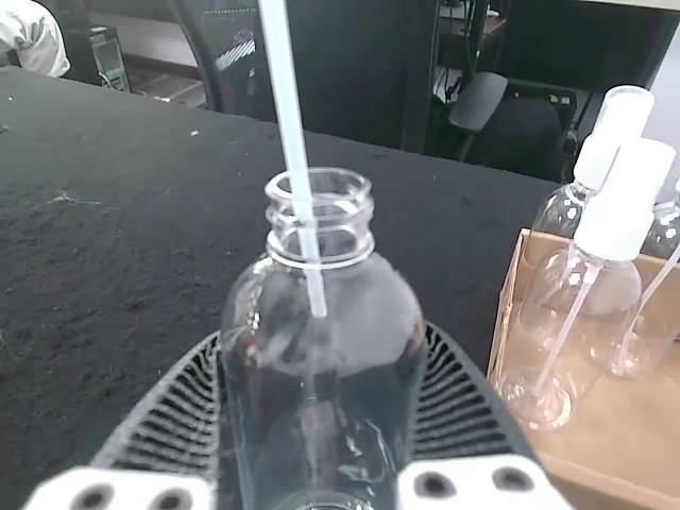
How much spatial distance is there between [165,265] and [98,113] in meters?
0.32

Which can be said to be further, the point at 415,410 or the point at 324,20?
the point at 324,20

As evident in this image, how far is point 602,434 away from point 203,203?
13.71 inches

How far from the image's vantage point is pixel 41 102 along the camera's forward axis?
0.61 m

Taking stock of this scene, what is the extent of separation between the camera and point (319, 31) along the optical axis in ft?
2.69

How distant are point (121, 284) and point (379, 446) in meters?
0.30

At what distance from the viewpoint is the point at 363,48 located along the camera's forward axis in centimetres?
80.6

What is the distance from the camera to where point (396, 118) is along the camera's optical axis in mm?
860

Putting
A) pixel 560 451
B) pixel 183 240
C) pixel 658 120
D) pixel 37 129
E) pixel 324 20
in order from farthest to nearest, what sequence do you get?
pixel 658 120
pixel 324 20
pixel 37 129
pixel 183 240
pixel 560 451

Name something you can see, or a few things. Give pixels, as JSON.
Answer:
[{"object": "clear bottle", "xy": [318, 351]}]

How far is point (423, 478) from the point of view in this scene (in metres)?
0.08

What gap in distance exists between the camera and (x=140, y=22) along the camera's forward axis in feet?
8.03

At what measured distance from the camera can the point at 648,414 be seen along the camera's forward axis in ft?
0.92

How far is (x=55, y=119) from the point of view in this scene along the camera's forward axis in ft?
1.88

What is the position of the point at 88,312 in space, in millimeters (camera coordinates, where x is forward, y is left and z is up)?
(330, 167, -43)

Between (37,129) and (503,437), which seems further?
(37,129)

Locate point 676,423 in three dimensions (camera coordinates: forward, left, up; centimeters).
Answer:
(27.7, -19.7, -10.0)

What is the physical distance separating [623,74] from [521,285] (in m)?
1.44
